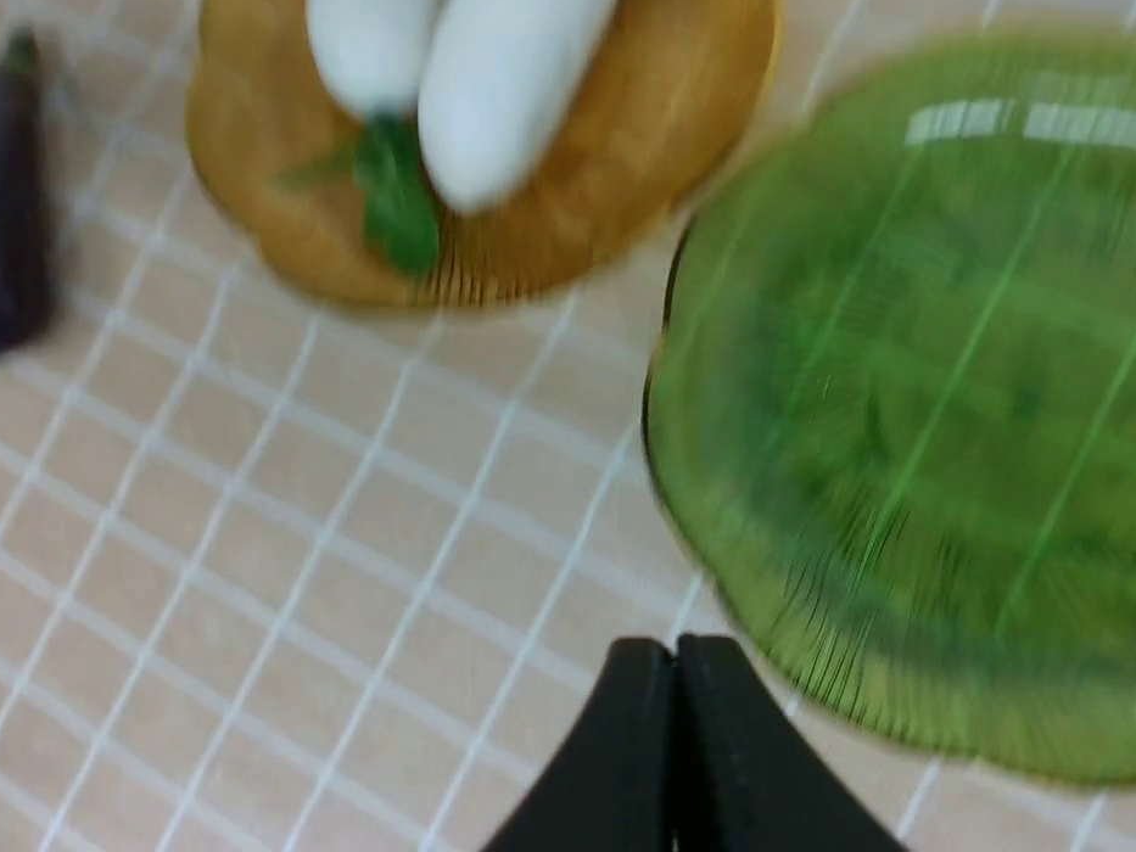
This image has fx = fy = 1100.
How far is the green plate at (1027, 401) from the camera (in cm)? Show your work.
True span ≈ 23.5 cm
Edge pixels: (1016, 28), (1016, 772)
Span in pixels = 772 − 28 = 744 px
Distance from the camera = focal length × true span / span in pixels = 1100 × 23.5 / 744 = 34.7 cm
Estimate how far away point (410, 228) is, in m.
0.433
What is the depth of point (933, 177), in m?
0.389
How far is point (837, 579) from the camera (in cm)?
37.6
